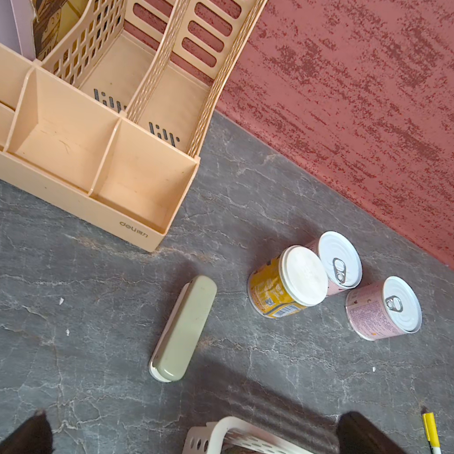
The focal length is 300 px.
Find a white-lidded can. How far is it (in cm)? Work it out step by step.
Pixel: (381, 306)
Opposite edges: (348, 315), (418, 301)
Span in the image = sqrt((418 - 348)**2 + (315 - 301)**2) = 71 px
Actual span ~ 9.7 cm
Distance from the camera = focal length * actual span / span in the image = 300 * 9.7 / 71 = 41.0 cm
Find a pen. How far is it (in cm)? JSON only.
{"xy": [425, 415], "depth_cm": 43.3}
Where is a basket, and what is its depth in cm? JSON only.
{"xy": [36, 122], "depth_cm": 30.5}
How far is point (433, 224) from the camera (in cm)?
59.0
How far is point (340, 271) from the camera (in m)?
0.384
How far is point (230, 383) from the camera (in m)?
0.331
